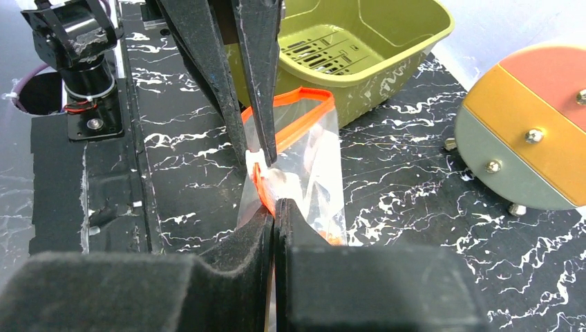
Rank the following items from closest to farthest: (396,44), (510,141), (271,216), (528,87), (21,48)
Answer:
(271,216)
(528,87)
(510,141)
(21,48)
(396,44)

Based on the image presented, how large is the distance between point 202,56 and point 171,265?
0.366 ft

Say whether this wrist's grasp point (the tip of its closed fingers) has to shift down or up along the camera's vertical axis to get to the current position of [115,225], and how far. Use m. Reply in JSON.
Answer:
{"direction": "down", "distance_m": 0.051}

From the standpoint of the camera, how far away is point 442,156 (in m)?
0.551

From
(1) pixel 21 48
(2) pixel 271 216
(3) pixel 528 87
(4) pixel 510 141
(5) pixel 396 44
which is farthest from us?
(5) pixel 396 44

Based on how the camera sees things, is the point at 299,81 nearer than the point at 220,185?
Yes

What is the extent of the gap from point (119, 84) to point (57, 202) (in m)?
0.214

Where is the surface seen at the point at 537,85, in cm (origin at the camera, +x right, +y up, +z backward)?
(33.1, 11.3, -40.1)

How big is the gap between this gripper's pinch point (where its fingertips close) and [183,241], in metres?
0.260

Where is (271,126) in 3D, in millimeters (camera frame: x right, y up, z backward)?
(-11, 21, -147)

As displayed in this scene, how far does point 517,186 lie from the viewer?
0.465 metres

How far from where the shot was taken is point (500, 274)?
0.438 m

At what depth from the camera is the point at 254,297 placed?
0.248ft

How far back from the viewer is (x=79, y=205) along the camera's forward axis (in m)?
0.362

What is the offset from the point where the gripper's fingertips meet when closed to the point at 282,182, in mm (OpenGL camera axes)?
(2, 10, -7)

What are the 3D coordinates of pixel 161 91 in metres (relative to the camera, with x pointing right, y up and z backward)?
(-0.218, 0.128, -0.492)

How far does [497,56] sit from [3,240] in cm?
89.1

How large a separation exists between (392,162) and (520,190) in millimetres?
197

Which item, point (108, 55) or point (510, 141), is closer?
point (510, 141)

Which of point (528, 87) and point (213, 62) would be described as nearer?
point (213, 62)

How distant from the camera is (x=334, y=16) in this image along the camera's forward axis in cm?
65.7

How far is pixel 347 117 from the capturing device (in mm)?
475

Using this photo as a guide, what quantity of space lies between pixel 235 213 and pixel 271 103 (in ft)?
0.927

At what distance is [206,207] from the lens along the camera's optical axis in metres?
0.396

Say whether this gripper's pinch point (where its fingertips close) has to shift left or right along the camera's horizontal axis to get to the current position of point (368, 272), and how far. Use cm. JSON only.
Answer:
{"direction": "right", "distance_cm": 1.6}

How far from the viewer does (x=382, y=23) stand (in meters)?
0.615

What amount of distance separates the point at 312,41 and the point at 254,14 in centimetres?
55.7
